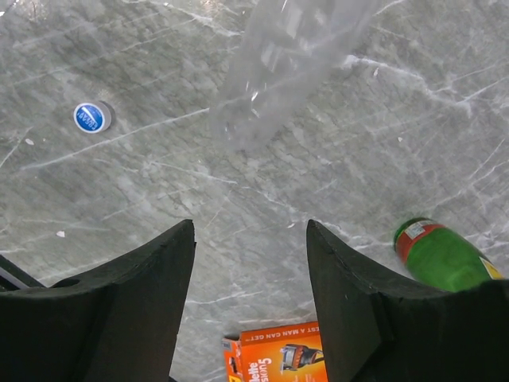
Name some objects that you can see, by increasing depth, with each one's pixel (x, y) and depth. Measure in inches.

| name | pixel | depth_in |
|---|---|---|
| blue and white cap | [95, 117] | 11.6 |
| clear plastic bottle | [288, 48] | 11.8 |
| green bottle | [435, 255] | 12.3 |
| orange razor box | [288, 353] | 16.2 |

